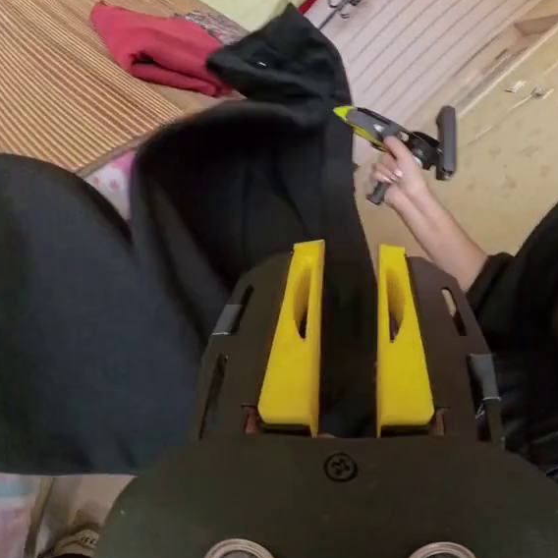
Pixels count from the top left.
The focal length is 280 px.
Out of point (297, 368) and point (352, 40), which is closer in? point (297, 368)
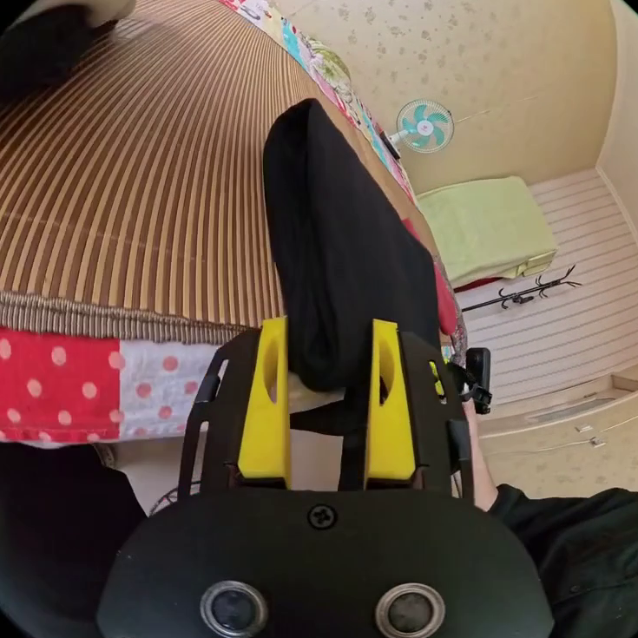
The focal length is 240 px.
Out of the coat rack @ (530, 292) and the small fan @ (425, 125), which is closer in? the small fan
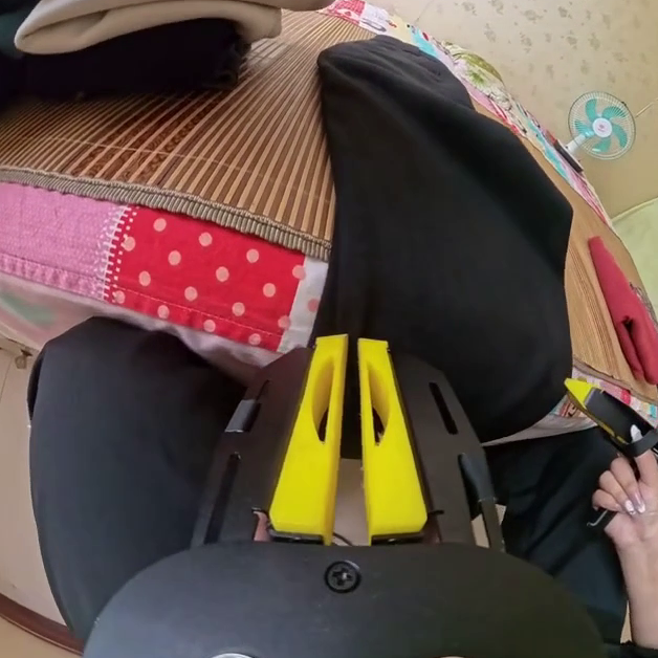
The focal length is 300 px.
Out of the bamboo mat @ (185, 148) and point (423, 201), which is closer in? the bamboo mat @ (185, 148)
